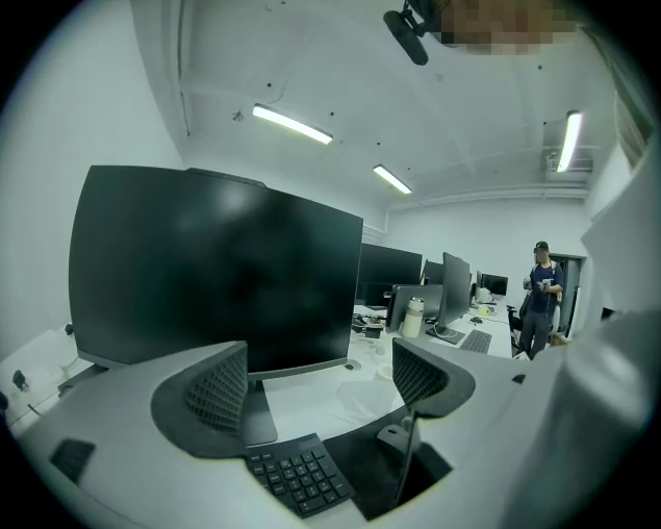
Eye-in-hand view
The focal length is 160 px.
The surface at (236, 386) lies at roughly 0.06 metres from the camera.
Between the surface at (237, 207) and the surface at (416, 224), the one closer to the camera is the surface at (237, 207).
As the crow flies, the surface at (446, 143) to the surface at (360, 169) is 1.89 metres.
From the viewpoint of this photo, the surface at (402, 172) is 3.19 metres away.
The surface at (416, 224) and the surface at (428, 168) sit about 1.46 metres from each other.
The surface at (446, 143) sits 2.06 metres from the camera.
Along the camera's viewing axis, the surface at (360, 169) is 3.32 metres out.
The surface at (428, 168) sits 2.85 metres from the camera.
